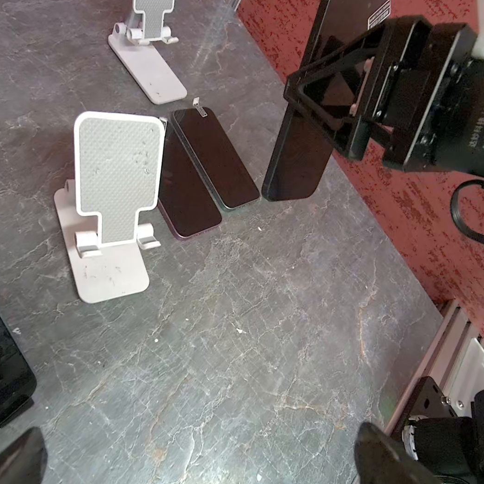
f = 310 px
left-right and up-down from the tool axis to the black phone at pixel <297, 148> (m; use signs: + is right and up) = 0.080, 0.052
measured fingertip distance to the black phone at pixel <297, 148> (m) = 0.228
